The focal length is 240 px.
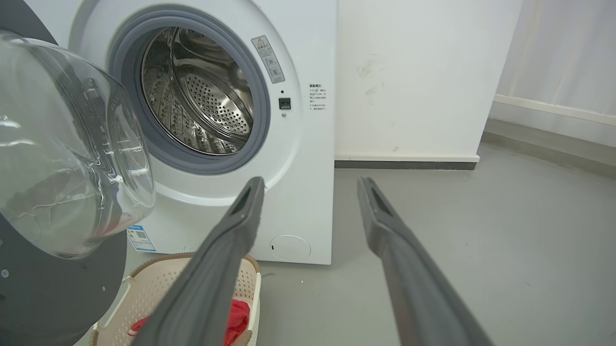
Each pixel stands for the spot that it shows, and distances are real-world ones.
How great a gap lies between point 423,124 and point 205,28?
929mm

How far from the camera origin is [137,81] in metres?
0.526

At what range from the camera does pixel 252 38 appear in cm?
41.1

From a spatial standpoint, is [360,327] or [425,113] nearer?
[360,327]

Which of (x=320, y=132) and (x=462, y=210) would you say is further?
(x=462, y=210)

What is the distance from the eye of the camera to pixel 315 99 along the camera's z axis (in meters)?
0.434

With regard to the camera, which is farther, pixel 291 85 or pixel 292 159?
pixel 292 159

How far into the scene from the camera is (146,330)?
0.054m

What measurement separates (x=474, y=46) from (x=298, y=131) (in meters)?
0.855

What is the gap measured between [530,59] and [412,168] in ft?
3.046

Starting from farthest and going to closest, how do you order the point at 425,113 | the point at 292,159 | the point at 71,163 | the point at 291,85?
1. the point at 425,113
2. the point at 292,159
3. the point at 291,85
4. the point at 71,163

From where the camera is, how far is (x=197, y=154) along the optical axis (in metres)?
0.591

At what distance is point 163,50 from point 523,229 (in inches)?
52.91

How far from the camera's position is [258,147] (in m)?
0.524

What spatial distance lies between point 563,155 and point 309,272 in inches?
55.24

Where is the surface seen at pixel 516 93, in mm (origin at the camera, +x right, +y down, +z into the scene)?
(1215, -452, 1325)

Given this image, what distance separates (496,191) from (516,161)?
1.162 ft

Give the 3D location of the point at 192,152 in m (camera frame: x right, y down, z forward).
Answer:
(-0.285, -0.050, 0.600)

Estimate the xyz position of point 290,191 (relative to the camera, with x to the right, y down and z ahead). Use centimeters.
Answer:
(-3.4, 4.4, 54.9)

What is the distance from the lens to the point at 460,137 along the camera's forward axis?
3.435 feet

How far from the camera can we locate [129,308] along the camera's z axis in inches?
19.71

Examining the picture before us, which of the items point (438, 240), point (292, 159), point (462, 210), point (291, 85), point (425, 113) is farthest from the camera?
point (425, 113)

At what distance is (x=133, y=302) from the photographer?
51.4 centimetres
